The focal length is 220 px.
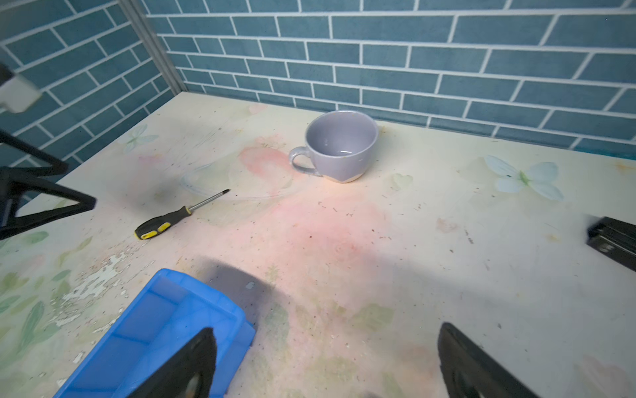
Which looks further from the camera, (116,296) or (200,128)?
(200,128)

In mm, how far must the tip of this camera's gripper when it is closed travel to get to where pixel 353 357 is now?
189

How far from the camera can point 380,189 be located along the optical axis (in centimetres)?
38.4

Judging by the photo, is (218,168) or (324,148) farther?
(218,168)

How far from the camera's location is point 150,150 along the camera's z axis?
0.543m

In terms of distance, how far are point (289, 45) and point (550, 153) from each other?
0.543m

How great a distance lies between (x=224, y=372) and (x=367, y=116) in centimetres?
37.3

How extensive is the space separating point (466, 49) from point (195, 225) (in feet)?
1.755

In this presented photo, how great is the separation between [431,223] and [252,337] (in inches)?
11.16

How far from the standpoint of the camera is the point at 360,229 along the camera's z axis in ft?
1.124

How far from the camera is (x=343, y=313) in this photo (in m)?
0.276

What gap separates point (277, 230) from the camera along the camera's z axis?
35.9 centimetres

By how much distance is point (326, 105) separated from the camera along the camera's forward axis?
22.62 inches

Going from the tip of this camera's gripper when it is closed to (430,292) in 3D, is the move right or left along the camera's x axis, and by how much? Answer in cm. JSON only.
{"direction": "right", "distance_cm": 13.5}

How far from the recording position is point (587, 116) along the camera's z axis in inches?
14.59

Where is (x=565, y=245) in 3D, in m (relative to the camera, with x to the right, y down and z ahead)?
(0.320, 0.046, 0.294)

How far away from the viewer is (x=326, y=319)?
0.274m

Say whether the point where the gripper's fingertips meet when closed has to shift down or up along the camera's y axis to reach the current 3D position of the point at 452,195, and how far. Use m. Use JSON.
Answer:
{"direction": "up", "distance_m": 0.068}

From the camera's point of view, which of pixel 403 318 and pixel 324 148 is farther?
pixel 324 148

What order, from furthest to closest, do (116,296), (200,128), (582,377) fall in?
(200,128), (116,296), (582,377)

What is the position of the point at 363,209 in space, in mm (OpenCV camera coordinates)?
(67, 3, 364)

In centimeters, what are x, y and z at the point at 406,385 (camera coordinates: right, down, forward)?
(8.5, 17.0, 22.9)

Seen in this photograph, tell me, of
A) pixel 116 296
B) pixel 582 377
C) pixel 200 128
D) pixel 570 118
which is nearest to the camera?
pixel 582 377

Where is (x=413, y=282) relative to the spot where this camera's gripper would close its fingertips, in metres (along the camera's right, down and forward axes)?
(0.117, 0.040, 0.194)

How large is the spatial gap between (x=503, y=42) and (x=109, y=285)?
69.6 centimetres

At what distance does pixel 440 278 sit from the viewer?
11.31 inches
